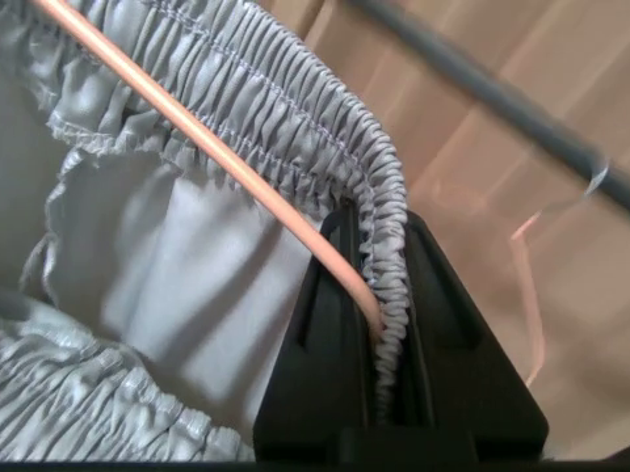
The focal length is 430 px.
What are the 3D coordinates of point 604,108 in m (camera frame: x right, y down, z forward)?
(0.318, -0.141, 0.440)

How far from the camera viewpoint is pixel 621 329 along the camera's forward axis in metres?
0.53

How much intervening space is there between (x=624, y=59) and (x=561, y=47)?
0.206ft

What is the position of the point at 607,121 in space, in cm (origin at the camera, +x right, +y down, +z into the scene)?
(32.4, -12.8, 44.4)

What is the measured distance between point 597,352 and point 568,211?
0.21 m

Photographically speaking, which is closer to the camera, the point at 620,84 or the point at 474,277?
the point at 620,84

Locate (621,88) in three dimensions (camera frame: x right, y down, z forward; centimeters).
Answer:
(32.7, -15.8, 42.6)

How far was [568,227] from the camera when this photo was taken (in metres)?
0.51

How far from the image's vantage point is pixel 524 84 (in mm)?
463

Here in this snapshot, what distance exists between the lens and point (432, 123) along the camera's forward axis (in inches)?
20.74

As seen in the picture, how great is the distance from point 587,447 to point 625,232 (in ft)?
1.25

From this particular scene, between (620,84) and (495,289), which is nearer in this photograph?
(620,84)

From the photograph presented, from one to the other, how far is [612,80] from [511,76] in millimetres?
102

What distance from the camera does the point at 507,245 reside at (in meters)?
0.56

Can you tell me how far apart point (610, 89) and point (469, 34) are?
0.536 feet

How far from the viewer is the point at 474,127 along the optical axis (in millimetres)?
510

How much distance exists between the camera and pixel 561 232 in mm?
518

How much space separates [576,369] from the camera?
1.903 feet

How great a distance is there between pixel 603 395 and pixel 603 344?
0.10 metres

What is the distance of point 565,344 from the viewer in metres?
0.58
